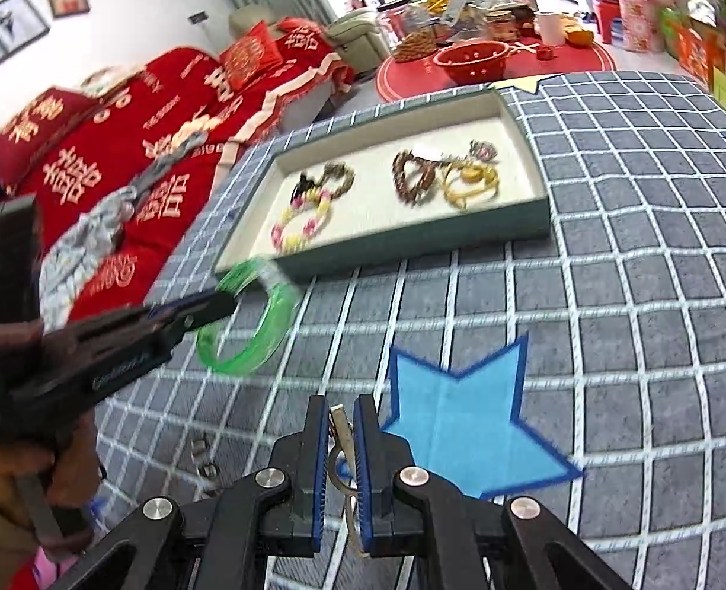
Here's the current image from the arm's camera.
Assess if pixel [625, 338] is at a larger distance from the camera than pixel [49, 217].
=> no
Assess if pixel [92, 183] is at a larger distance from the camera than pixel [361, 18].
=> no
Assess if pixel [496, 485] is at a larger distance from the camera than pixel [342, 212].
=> no
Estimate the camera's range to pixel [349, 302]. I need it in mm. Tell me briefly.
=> The camera is 274 mm from pixel [349, 302].
